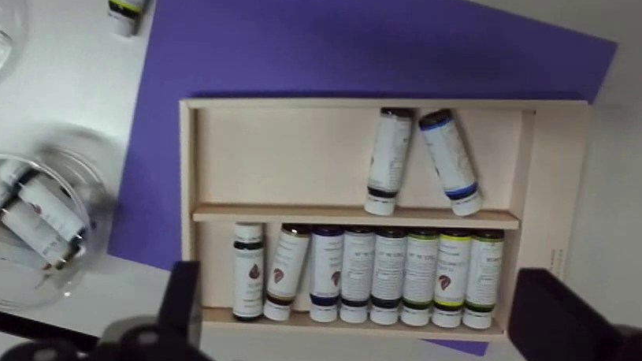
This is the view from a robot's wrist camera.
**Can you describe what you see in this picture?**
A light wooden tray with two compartments holds small white-labelled bottles or tubes, mostly lined up in the lower one, on a purple sheet over a pale surface, with a clear round container of more of them to the left.

**Tell me how far into the scene the spot at (16, 134) sits, measured from the camera. (in centimeters)**
I'd estimate 43.4cm.

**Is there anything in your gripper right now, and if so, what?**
No, nothing.

